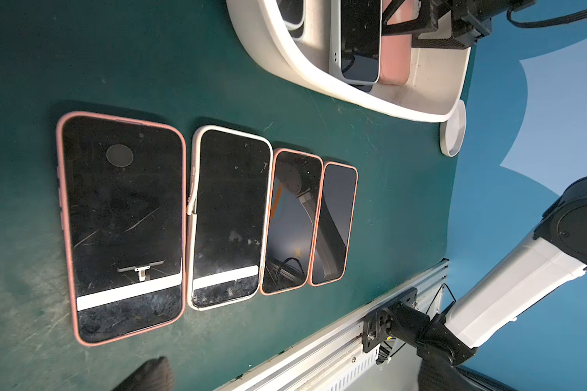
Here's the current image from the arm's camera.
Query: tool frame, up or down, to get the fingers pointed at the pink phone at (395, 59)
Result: up
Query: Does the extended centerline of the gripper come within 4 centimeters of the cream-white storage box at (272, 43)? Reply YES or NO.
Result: NO
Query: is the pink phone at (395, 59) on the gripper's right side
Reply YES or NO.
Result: YES
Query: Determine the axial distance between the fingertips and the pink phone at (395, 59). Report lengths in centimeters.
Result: 34.6 centimeters
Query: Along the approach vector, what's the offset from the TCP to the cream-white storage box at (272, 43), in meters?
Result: 0.131 meters
